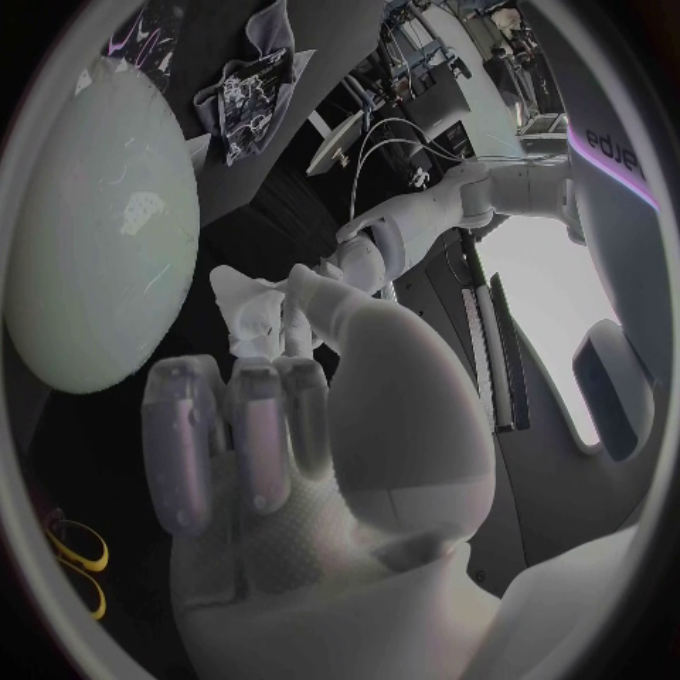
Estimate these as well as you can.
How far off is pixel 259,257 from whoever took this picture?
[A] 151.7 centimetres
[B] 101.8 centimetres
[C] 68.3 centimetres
[B] 101.8 centimetres
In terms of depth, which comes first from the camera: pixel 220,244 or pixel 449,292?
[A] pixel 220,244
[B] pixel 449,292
[A] pixel 220,244
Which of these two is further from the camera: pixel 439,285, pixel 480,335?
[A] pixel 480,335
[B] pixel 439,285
[B] pixel 439,285
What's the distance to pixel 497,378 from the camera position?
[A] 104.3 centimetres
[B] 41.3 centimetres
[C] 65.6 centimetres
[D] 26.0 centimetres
[B] 41.3 centimetres
